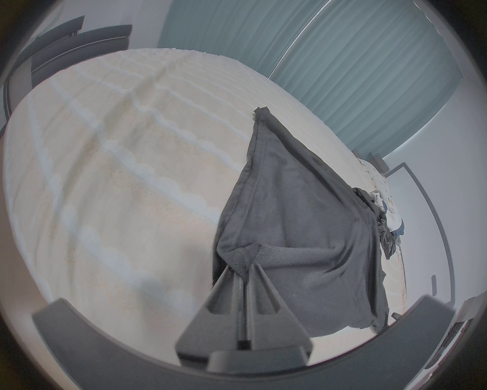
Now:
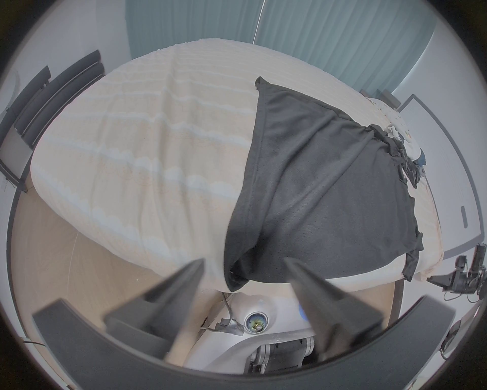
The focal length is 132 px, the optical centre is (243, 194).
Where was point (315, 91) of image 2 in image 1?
[308, 141]
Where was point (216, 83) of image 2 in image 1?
[195, 101]
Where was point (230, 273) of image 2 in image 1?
moved
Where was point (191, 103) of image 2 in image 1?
[146, 117]
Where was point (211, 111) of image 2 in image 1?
[162, 135]
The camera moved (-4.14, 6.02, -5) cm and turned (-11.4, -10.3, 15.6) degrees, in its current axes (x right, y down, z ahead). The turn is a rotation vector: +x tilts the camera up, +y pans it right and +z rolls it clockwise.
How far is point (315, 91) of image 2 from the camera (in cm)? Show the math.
Match in image 1: (308, 141)
Lens distortion: too large to triangulate
Estimated depth ≈ 34.2 cm
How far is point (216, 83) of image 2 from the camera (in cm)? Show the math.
Match in image 1: (195, 101)
Lens distortion: too large to triangulate
Estimated depth ≈ 22.9 cm
